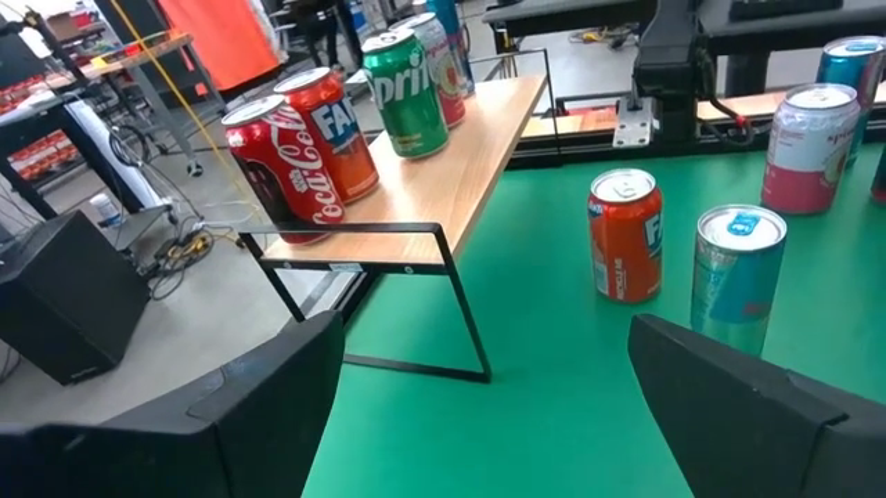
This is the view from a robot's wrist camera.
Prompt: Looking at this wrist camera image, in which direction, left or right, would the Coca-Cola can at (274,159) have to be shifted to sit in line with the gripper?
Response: Right

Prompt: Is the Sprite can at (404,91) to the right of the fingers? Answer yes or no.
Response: No

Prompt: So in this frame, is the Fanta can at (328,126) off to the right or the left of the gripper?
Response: Left

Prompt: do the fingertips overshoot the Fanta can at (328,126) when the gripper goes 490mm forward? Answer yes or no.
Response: Yes

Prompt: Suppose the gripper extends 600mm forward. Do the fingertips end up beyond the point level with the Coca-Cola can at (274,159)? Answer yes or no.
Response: Yes

